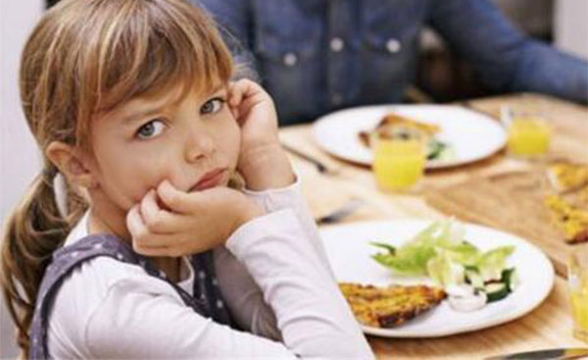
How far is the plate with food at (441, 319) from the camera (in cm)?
175.6
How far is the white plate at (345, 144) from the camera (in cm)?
227.5
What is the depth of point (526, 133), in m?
2.162
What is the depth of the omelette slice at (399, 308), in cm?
169.7
